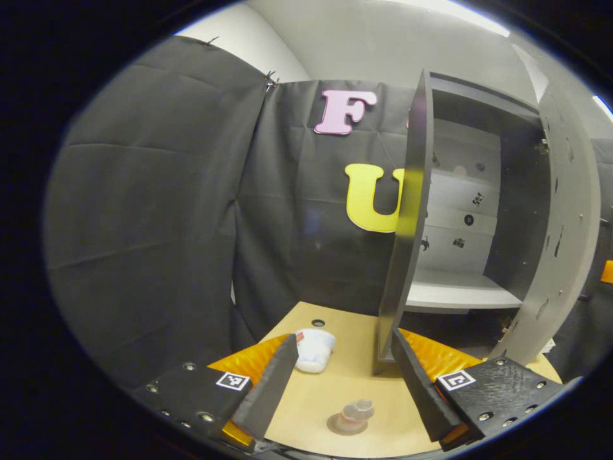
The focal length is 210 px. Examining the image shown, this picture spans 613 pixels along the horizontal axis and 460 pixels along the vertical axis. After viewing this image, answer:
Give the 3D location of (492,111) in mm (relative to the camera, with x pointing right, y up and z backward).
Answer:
(469, 377, -272)

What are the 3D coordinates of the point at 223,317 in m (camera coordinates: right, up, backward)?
(-0.420, -0.469, -0.846)

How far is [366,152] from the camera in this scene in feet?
2.661

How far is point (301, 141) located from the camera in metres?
0.894

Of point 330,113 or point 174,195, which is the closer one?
point 174,195

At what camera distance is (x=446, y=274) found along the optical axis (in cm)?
53.2

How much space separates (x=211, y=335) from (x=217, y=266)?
1.258 ft

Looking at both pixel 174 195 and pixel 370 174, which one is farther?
pixel 370 174

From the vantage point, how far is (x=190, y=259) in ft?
2.379

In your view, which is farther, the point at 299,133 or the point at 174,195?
the point at 299,133

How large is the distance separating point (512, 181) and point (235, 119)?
119.3 centimetres

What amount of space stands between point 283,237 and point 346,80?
3.341 ft

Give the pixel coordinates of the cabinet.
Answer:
(412, 211)

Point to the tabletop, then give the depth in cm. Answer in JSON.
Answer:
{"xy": [345, 358], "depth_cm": 55.8}

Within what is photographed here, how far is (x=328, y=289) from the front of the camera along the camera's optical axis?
909 mm

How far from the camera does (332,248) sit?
0.870 m

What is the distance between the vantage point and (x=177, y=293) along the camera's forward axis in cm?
66.0

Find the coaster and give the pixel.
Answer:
[345, 425]

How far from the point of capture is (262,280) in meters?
0.965

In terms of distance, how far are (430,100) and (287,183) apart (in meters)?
0.710
